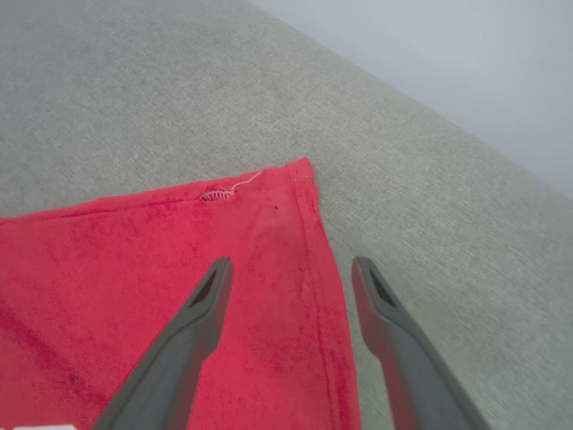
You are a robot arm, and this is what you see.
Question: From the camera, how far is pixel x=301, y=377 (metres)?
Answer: About 0.163 metres

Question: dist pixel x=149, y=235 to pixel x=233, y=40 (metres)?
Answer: About 0.207 metres

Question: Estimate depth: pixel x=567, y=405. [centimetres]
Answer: About 17.1 centimetres

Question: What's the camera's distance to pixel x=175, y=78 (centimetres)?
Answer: About 25.4 centimetres

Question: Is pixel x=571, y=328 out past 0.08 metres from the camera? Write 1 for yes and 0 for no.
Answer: 1

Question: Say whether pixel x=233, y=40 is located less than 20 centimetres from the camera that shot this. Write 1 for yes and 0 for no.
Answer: 0

